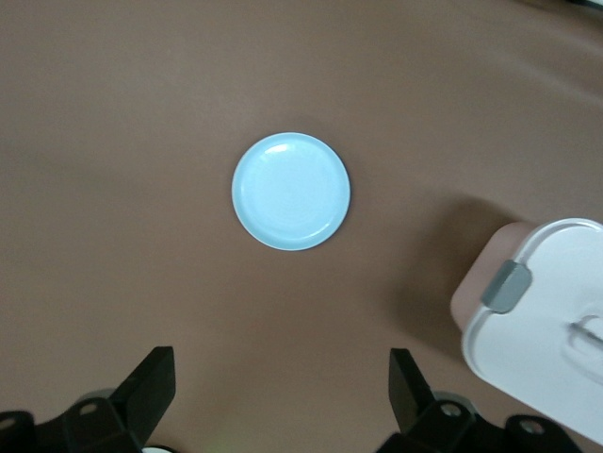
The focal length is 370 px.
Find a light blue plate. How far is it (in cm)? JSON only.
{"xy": [289, 181], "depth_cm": 58.4}
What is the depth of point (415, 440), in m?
0.087
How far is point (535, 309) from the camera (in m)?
0.447
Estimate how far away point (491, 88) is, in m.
0.550
